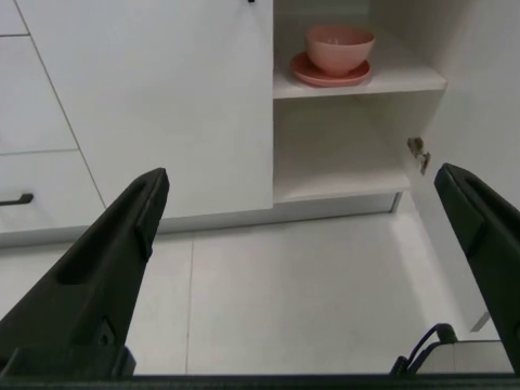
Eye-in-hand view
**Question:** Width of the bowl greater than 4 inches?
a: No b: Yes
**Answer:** b

